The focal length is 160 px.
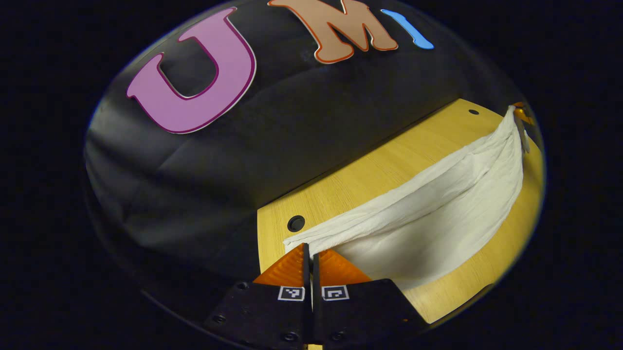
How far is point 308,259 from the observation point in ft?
0.342

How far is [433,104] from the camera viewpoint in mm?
237

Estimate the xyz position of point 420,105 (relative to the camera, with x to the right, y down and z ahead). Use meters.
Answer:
(0.237, -0.177, 0.240)

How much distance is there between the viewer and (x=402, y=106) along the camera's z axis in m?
0.241

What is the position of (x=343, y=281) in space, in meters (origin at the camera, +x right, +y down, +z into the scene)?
(0.019, 0.070, 0.071)

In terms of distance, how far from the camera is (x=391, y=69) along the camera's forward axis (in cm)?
17.7

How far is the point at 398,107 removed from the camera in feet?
0.786

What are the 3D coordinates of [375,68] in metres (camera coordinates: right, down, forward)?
(0.102, -0.196, 0.174)

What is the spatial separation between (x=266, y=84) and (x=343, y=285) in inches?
9.33

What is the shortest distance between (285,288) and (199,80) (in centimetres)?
25.0

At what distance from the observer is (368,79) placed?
0.187 meters

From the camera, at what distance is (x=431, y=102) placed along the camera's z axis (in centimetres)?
23.0

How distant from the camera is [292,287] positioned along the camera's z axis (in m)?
0.061

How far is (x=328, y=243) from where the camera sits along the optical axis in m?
0.124
